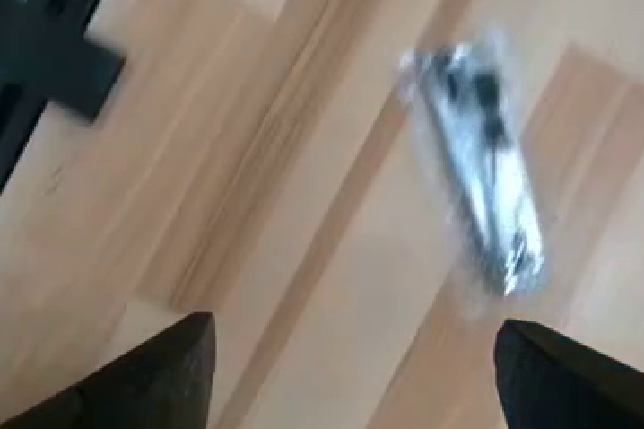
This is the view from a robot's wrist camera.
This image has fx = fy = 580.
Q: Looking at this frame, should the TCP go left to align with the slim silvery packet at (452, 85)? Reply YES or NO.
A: NO.
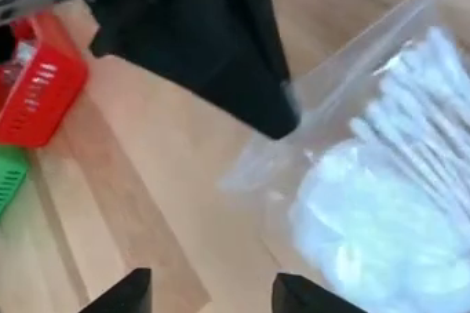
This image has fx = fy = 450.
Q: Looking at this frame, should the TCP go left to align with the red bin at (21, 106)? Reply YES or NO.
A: YES.
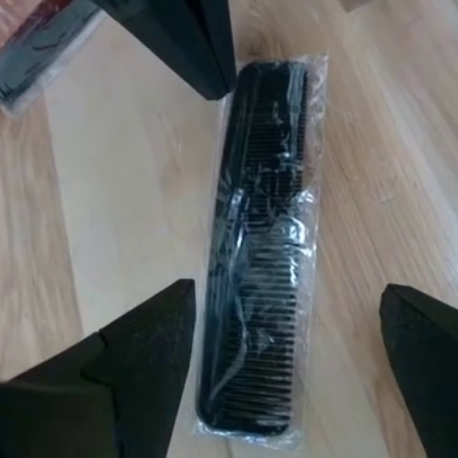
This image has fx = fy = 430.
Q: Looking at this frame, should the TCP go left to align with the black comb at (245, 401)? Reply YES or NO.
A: YES.
